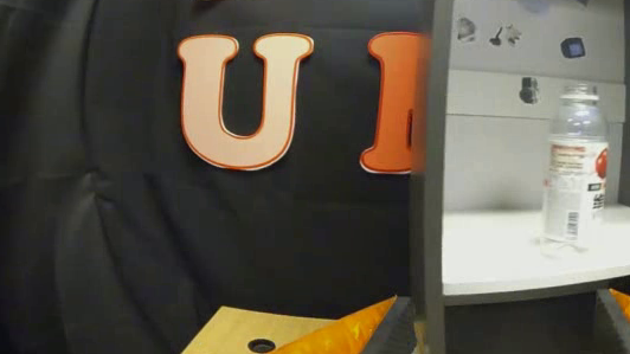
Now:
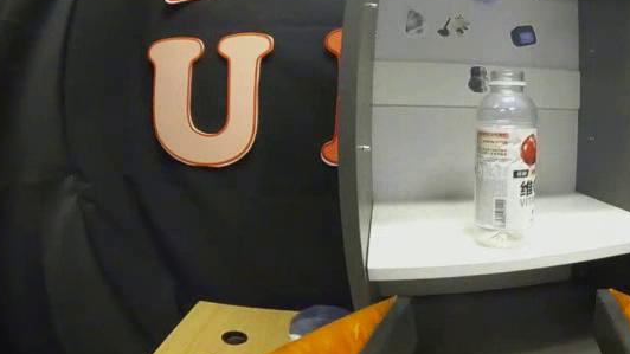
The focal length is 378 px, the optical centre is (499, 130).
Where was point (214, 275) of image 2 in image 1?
[241, 281]
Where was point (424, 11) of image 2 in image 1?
[476, 19]
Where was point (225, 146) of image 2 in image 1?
[259, 149]
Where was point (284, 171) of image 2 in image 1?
[322, 177]
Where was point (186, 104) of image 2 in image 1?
[217, 105]
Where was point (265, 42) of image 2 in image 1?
[305, 43]
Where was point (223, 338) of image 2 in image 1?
[249, 345]
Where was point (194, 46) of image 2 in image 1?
[228, 45]
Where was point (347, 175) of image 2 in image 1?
[431, 189]
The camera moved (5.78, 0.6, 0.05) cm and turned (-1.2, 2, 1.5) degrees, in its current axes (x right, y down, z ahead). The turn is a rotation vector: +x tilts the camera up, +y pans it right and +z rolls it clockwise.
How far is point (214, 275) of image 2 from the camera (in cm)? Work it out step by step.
Same point in image 1: (241, 281)
Lens distortion: too large to triangulate
Depth by eye ~ 60.7 cm
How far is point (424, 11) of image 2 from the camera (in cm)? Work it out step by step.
Same point in image 1: (476, 19)
Lens distortion: too large to triangulate
Depth by eye ~ 58.9 cm
